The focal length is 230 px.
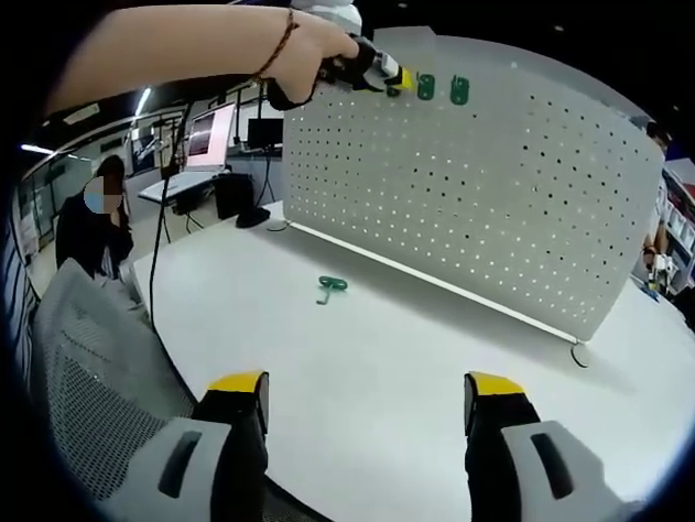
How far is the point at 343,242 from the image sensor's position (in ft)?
1.597

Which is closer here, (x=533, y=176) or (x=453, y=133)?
(x=533, y=176)

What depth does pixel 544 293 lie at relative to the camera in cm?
26.0

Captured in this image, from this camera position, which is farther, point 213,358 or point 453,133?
point 453,133

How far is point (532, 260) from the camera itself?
0.260 meters

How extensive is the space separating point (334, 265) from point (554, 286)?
0.376m

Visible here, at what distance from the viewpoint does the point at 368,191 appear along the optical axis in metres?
0.392

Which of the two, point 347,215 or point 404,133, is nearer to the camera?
point 404,133

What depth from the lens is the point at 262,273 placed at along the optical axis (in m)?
0.381

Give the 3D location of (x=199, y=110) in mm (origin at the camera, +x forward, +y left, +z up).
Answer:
(3431, 3195, 3189)

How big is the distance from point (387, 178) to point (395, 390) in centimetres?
30.9

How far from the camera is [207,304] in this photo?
11.97 inches

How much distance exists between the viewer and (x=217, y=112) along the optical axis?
0.603 m

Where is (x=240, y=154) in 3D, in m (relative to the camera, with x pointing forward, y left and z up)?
(2.500, 1.362, 1.337)

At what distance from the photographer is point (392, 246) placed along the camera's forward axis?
0.407 metres

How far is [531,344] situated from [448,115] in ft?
1.178

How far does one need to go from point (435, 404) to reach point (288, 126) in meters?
0.558
